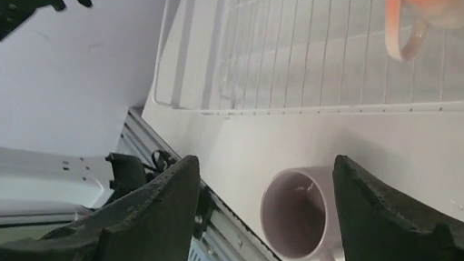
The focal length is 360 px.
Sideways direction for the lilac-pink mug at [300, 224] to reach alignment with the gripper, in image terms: left.
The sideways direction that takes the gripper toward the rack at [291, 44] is right.
